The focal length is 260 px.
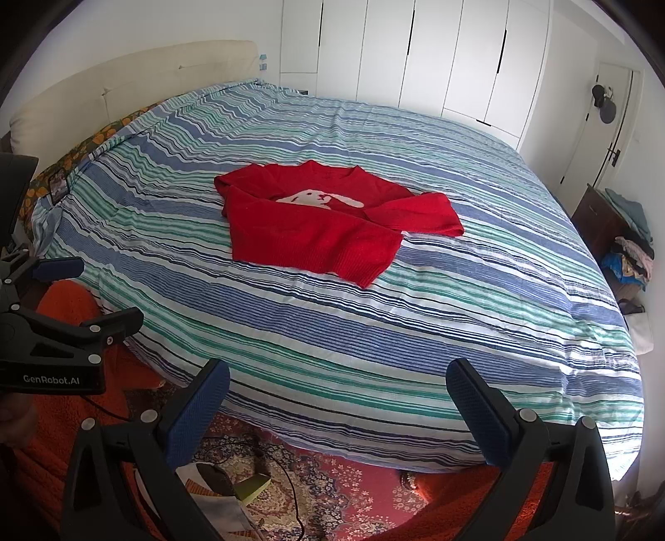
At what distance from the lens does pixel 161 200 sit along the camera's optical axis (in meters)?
0.541

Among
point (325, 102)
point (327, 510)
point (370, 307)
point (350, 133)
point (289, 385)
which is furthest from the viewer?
point (325, 102)

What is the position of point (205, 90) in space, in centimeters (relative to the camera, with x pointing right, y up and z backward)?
(-68.9, 106.4, -93.2)

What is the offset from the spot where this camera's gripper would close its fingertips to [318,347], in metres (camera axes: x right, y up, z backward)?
(-0.023, -0.036, -0.191)

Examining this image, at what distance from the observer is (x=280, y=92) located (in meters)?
1.358

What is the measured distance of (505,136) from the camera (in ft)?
5.377

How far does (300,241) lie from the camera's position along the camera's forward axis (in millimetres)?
434

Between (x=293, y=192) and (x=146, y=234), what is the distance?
1.187 ft

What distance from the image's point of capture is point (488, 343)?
339 mm

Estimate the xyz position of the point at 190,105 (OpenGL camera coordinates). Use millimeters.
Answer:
(-668, 852, -814)

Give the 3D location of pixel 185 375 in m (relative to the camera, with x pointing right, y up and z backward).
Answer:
(-0.198, -0.113, -0.286)

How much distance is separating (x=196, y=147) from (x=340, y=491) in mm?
1220

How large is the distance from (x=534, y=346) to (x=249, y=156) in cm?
87.9

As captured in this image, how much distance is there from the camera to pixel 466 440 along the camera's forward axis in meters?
0.245

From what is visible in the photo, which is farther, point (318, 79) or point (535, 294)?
point (318, 79)

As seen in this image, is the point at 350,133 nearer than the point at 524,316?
No

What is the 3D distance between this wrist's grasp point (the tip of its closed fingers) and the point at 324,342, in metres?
0.198

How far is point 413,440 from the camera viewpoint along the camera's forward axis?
25.3 centimetres

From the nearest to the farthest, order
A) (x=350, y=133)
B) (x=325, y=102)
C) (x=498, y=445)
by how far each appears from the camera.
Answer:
(x=498, y=445)
(x=350, y=133)
(x=325, y=102)

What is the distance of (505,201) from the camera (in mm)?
641

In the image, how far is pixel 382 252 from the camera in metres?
0.417

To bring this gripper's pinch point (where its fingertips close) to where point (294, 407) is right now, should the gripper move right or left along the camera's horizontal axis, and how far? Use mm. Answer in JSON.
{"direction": "left", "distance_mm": 47}

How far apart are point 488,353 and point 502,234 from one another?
354 millimetres

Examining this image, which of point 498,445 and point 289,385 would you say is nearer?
point 498,445

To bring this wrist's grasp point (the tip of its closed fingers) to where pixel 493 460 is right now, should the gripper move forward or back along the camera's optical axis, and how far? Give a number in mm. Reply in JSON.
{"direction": "back", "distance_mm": 63}

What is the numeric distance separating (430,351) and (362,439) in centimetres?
14.9
